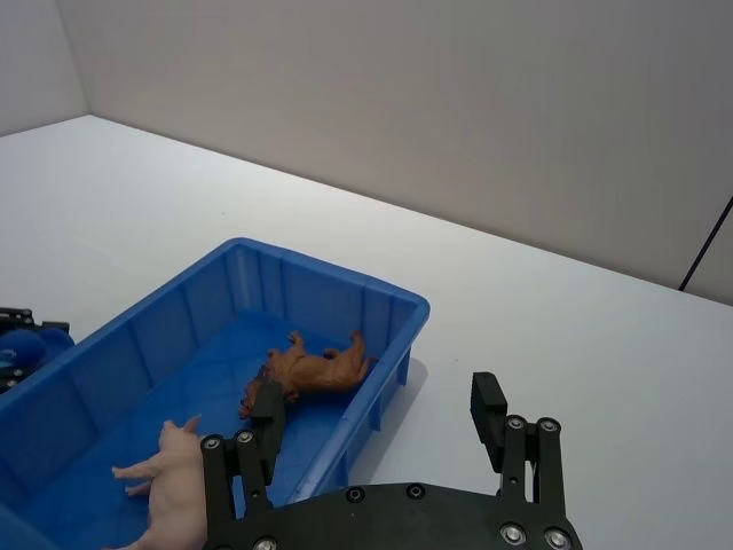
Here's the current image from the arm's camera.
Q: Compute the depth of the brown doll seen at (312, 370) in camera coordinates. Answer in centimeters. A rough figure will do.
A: about 31 cm
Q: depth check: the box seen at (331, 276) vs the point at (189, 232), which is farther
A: the point at (189, 232)
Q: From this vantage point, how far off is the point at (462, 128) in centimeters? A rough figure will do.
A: about 51 cm
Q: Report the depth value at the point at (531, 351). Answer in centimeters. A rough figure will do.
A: about 39 cm
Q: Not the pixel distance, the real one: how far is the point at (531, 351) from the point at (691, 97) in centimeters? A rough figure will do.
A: about 26 cm
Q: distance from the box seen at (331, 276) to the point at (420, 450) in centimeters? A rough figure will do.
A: about 14 cm
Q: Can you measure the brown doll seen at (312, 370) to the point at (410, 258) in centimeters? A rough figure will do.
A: about 22 cm
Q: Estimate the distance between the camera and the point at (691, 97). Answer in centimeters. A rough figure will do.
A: about 39 cm
